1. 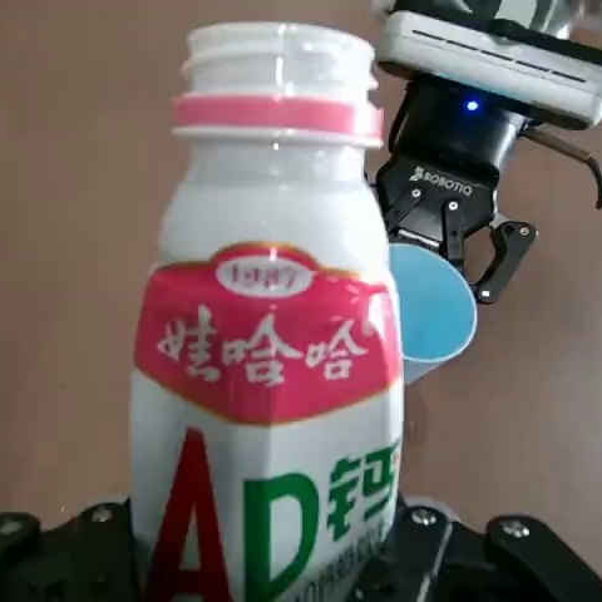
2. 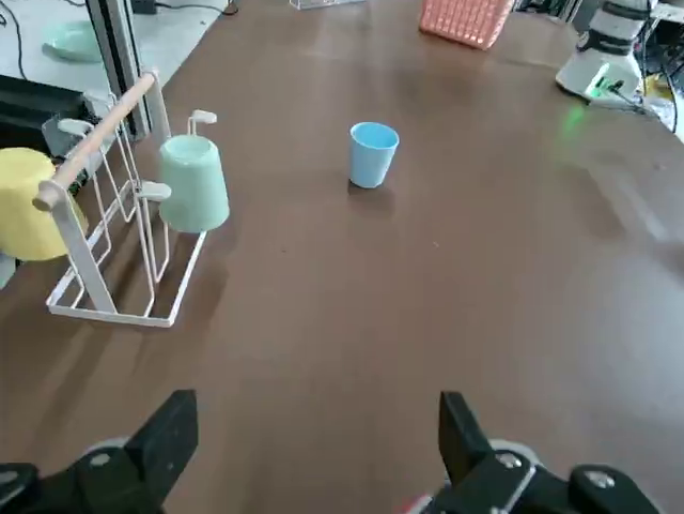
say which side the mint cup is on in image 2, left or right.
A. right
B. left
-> B
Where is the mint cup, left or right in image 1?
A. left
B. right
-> B
